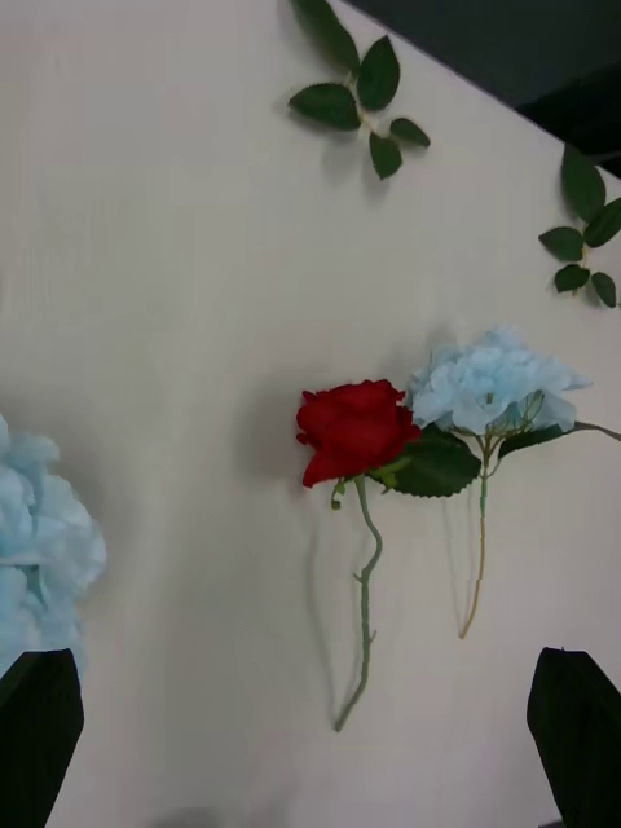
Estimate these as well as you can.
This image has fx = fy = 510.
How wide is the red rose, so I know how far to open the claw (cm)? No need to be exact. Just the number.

8

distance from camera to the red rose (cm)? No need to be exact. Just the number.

33

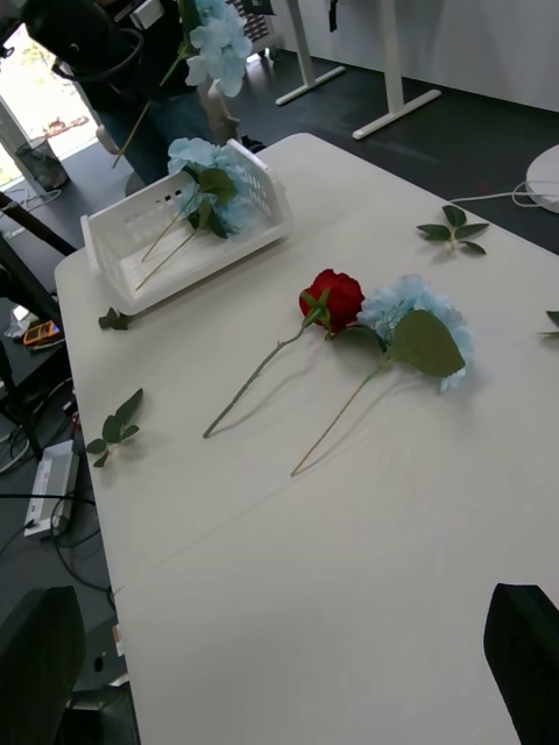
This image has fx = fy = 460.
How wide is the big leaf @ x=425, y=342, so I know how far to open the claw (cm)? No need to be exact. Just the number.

9

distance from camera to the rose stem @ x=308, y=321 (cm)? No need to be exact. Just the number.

66

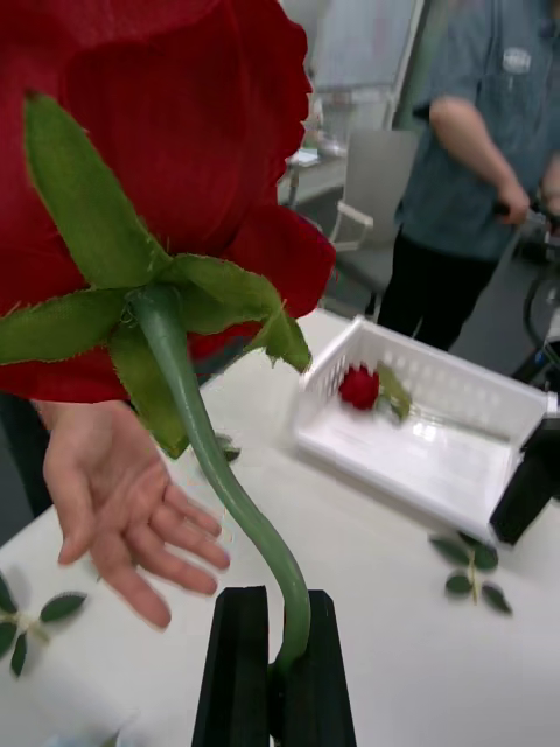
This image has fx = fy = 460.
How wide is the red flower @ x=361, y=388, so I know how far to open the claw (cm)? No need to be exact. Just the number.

6

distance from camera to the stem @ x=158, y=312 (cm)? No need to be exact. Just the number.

8

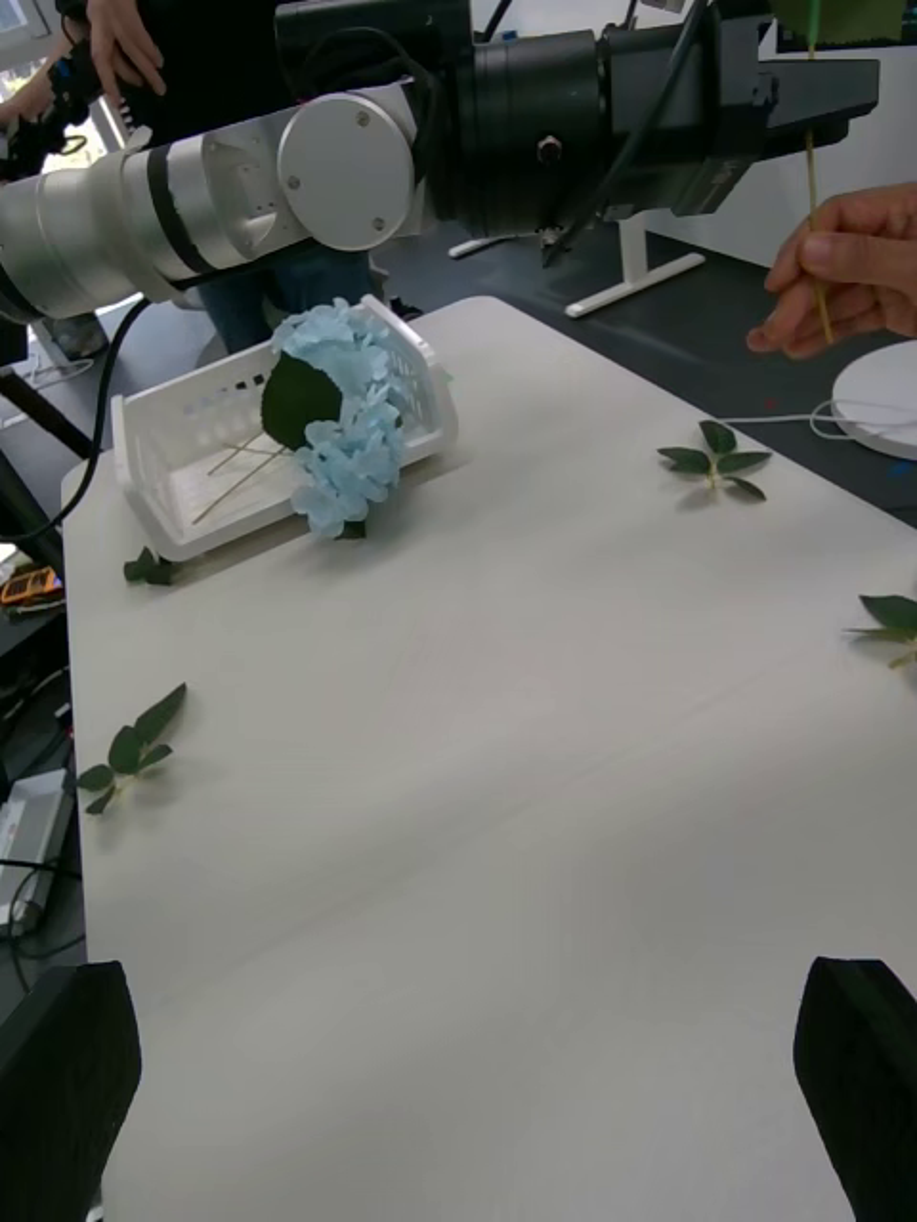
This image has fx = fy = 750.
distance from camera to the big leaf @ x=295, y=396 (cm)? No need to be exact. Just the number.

76

